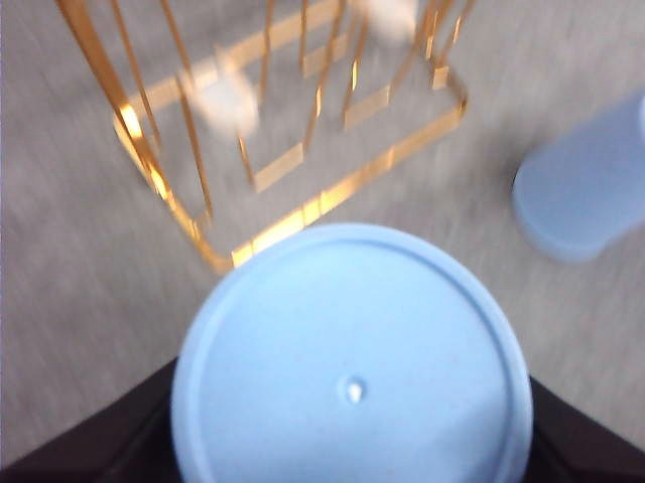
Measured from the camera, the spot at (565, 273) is 33.3cm away.
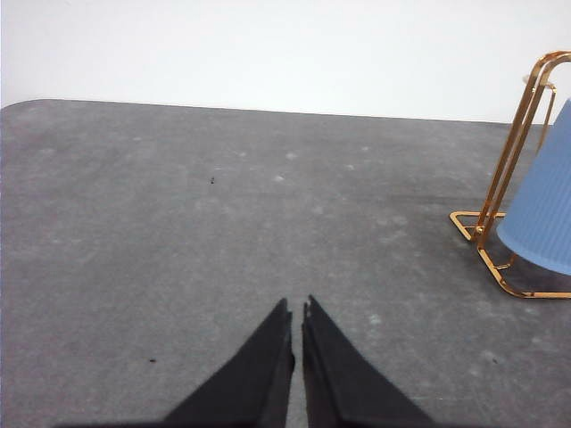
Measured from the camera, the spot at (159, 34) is 63.7cm away.
